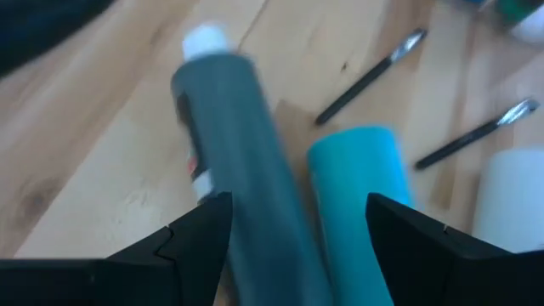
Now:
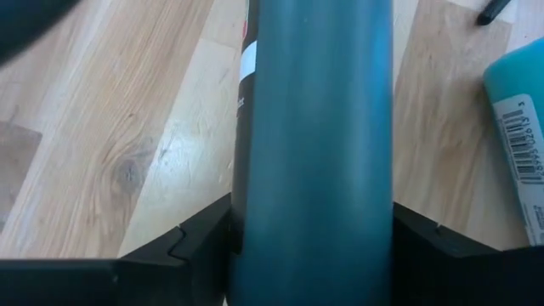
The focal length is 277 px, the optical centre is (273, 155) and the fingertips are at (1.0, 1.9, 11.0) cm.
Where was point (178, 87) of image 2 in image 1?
[92, 147]
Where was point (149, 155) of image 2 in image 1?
[56, 190]
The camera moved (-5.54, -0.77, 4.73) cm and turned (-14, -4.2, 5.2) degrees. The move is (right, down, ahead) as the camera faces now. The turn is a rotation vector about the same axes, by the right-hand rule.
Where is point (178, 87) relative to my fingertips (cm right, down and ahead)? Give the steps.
Same point in image 1: (92, 147)
Lens distortion: small
Corrected for the turn = (92, 147) rotated by (14, 4.2, -5.2) degrees = (112, 95)
Shift in x = 112 − 178 = -66 px
Pixels from centre = 112 − 273 = -161 px
Depth = (focal length × move right − pixels from centre × move ahead) / shift = (277 × (-5.54) − (-161) × 4.73) / (-66) = (-1534.58 − (-761.53)) / (-66) = -773.05 / (-66) = 11.7 cm
Right of the camera = (x − centre x) × depth / focal length = (178 − 273) × 11.7 / 277 = -4.0 cm
Down from the camera = (y − centre y) × depth / focal length = (87 − 155) × 11.7 / 277 = -2.9 cm
Offset = (right, down, depth) − fingertips = (-4.0, -2.9, 11.7) − (1.0, 1.9, 11.0) = (-5.0, -4.8, 0.7) cm
Between the fingers? no
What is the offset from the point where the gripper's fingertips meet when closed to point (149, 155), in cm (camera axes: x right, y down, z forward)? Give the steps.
Same point in image 1: (56, 190)
Lens distortion: small
Corrected for the turn = (56, 190) rotated by (14, 4.2, -5.2) degrees = (90, 140)
Shift in x = 90 − 149 = -59 px
Pixels from centre = 90 − 273 = -183 px
Depth = (focal length × move right − pixels from centre × move ahead) / shift = (277 × (-5.54) − (-183) × 4.73) / (-59) = (-1534.58 − (-865.59)) / (-59) = -668.99 / (-59) = 11.3 cm
Right of the camera = (x − centre x) × depth / focal length = (149 − 273) × 11.3 / 277 = -5.1 cm
Down from the camera = (y − centre y) × depth / focal length = (155 − 155) × 11.3 / 277 = 0.0 cm
Offset = (right, down, depth) − fingertips = (-5.1, 0.0, 11.3) − (1.0, 1.9, 11.0) = (-6.1, -1.9, 0.3) cm
Between the fingers? no
